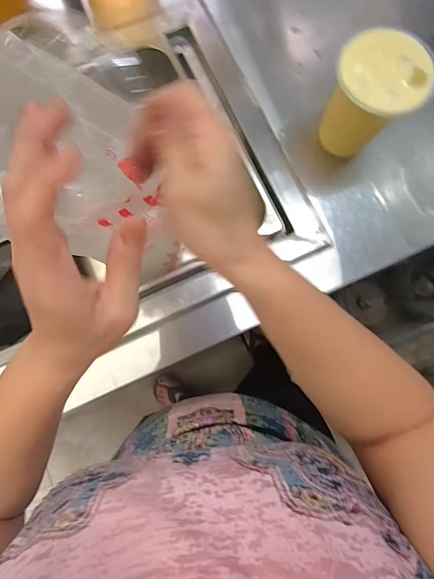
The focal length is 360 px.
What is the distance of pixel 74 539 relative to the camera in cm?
20.2

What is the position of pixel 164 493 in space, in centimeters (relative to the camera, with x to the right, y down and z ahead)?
(-3.3, 12.4, 22.3)

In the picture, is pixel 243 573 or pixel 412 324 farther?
pixel 412 324

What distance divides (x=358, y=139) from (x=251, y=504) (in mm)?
448

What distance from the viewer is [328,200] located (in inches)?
20.58

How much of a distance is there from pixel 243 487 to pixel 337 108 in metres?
0.449

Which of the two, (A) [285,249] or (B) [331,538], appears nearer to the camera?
(B) [331,538]

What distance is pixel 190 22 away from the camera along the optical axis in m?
0.551

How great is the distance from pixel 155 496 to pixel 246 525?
0.057m

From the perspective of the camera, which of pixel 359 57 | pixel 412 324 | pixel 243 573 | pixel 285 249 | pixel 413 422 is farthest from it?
pixel 412 324

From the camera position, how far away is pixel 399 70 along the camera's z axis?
0.407 m

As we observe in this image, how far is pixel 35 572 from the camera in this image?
18.7 centimetres

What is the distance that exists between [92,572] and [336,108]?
51.6cm

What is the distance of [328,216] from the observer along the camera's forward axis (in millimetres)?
517

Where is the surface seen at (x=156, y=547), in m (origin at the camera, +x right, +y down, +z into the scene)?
(-0.033, 0.142, 0.203)

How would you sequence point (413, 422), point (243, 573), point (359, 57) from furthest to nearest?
1. point (359, 57)
2. point (413, 422)
3. point (243, 573)

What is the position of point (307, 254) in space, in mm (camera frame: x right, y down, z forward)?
(126, -51, 510)

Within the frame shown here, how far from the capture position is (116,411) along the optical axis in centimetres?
133.4

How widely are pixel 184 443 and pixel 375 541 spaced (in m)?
0.184

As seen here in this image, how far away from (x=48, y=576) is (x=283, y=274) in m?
0.209

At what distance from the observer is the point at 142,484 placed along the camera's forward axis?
22.8 centimetres

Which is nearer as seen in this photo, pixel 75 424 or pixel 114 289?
pixel 114 289

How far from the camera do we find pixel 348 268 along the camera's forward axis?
50.2 centimetres
